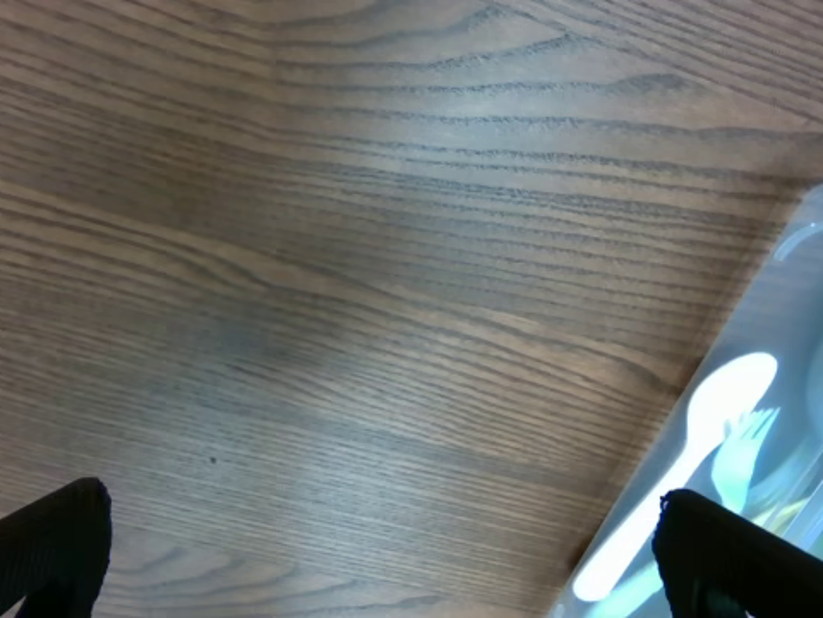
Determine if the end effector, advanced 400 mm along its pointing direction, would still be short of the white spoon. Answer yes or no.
no
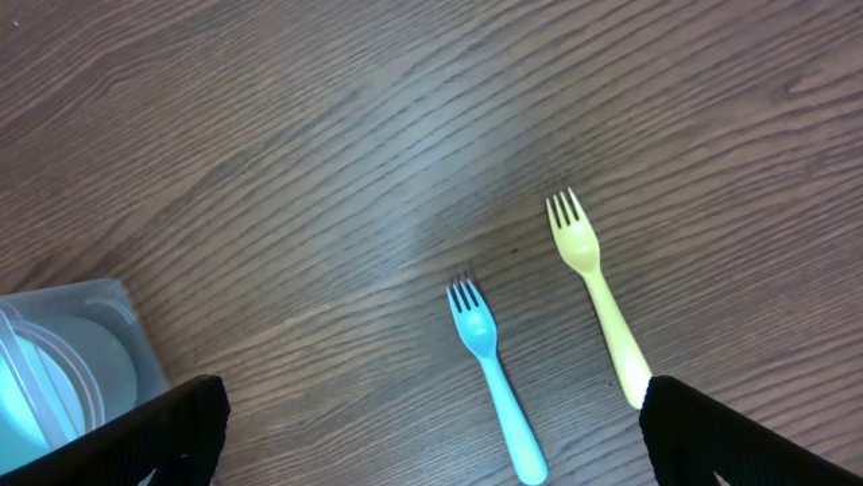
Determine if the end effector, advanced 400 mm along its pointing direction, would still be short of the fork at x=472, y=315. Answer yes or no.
no
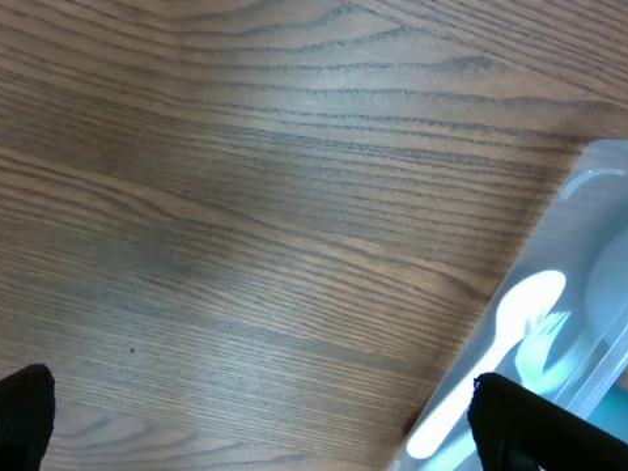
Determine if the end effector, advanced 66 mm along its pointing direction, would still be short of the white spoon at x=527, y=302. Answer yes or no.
yes
